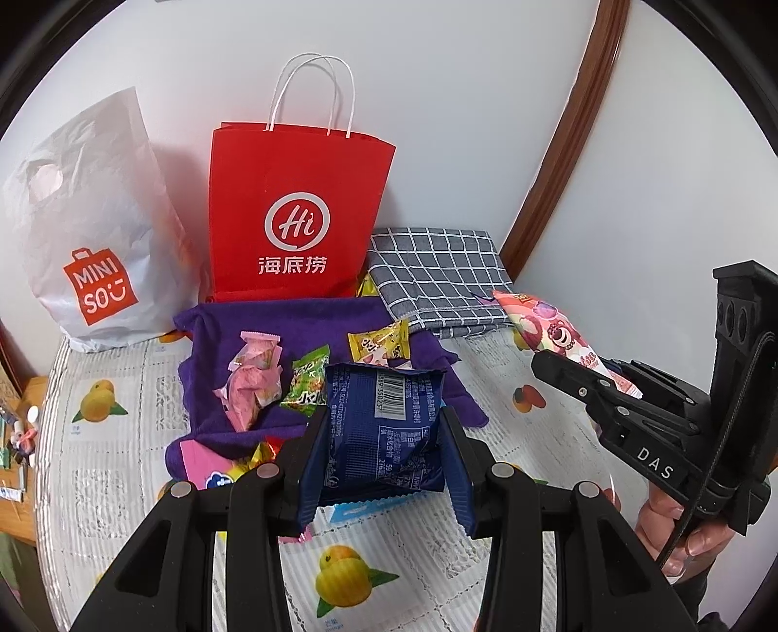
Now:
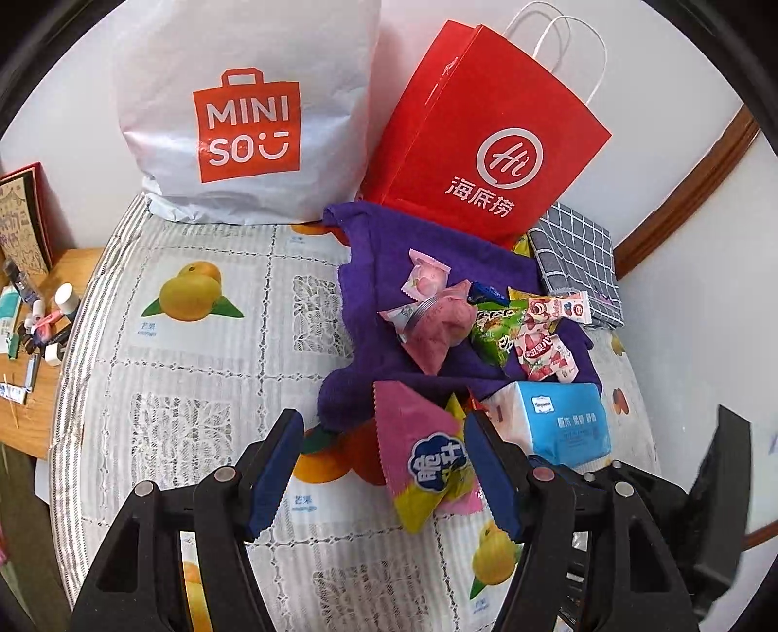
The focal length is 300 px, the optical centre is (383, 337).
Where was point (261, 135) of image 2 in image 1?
[108, 285]
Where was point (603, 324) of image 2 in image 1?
[494, 326]
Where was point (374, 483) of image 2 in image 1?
hidden
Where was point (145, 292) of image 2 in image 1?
[73, 406]
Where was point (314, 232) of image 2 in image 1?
[173, 338]
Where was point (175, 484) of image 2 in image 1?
[98, 523]
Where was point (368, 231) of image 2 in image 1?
[202, 329]
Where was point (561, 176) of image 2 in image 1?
[360, 211]
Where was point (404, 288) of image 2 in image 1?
[230, 367]
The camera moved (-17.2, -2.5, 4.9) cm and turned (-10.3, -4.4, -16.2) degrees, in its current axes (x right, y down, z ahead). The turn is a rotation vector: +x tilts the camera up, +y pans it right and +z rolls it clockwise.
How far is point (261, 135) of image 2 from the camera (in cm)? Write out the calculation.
Same point in image 1: (108, 285)
Lens distortion: too large to triangulate
Depth: about 18.7 cm
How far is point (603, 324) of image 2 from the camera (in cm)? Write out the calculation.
Same point in image 1: (494, 326)
Lens distortion: too large to triangulate
Depth: about 47.5 cm
